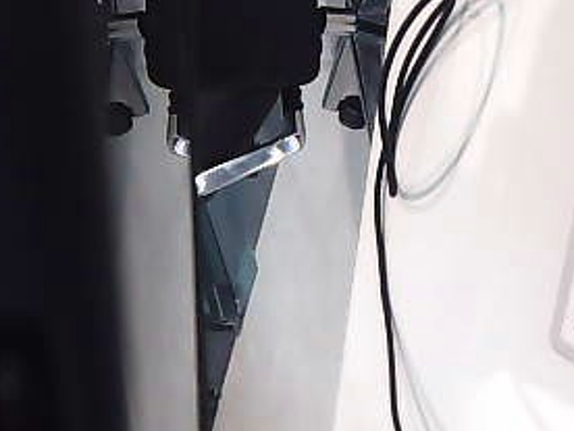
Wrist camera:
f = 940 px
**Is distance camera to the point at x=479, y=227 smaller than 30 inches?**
yep

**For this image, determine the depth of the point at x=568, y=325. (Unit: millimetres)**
324 millimetres

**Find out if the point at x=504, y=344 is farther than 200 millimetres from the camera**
yep

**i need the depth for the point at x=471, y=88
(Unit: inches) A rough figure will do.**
16 inches

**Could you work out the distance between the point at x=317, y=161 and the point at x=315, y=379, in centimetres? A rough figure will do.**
48 centimetres

